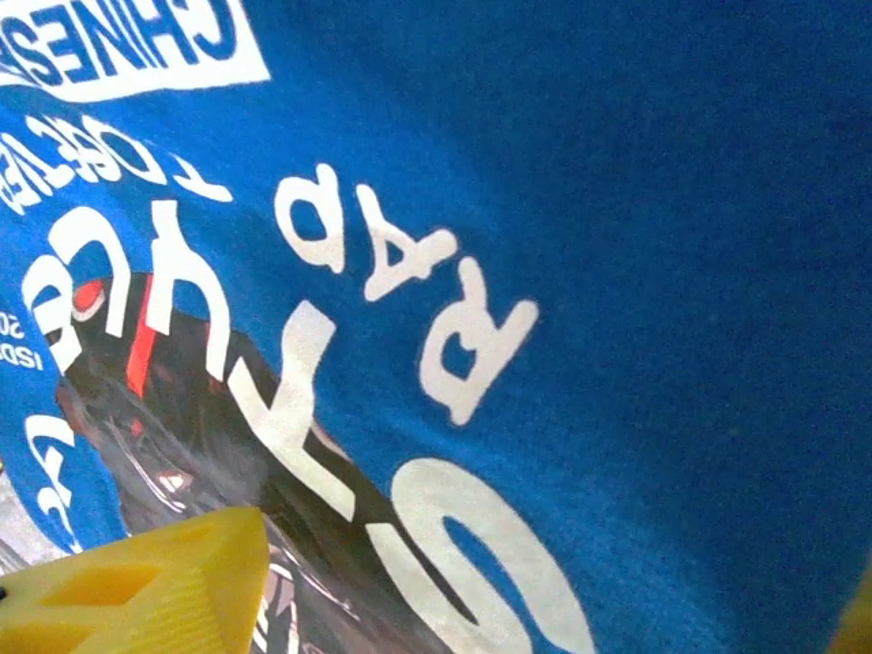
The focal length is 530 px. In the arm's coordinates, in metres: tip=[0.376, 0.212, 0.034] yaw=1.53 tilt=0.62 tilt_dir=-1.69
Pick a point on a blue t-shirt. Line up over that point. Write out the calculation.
Blue t-shirt: pixel (654, 203)
Going straight down, the gripper lands at: (443, 529)
Error right in the image ≈ 0.026 m
Error up in the image ≈ 0.058 m
Image right, in the arm's axes = (cos(yaw), sin(yaw)) = (cos(1.53), sin(1.53)) = (0.041, 0.999)
Image up, in the arm's axes = (-sin(yaw), cos(yaw)) = (-0.999, 0.041)
Move = error right × image right + error up × image up = 0.026 × (0.041, 0.999) + 0.058 × (-0.999, 0.041) = (-0.057, 0.028) m
New position = tip + move = (0.376, 0.212) + (-0.057, 0.028) = (0.319, 0.240) m
Length of the move = √((-0.057)² + 0.028²) = 0.064 m
Lined up already (within 0.02 m)? 0.064 ≥ 0.02, so no
